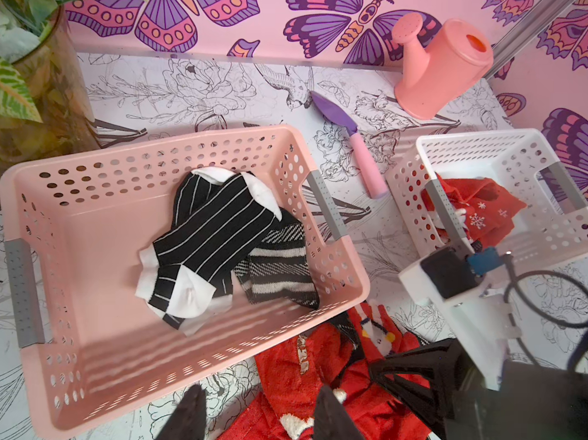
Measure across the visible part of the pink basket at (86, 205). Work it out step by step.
Actual size ≈ 29.8 cm
Edges: (14, 313), (322, 180)
Apparent size = √((322 − 14)² + (313 − 180)²) = 335 px
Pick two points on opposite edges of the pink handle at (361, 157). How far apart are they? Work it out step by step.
Actual size ≈ 10.5 cm
Edges: (350, 135), (381, 197)
Apparent size = √((381 − 350)² + (197 − 135)²) = 69 px
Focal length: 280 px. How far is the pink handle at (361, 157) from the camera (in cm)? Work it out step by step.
Depth = focal length × actual size / apparent size = 280 × 10.5 / 69 = 42.6 cm
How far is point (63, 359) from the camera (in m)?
0.23
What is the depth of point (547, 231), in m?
0.49
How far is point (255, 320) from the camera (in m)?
0.33
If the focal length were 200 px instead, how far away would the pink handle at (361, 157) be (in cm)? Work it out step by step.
Depth = focal length × actual size / apparent size = 200 × 10.5 / 69 = 30.4 cm
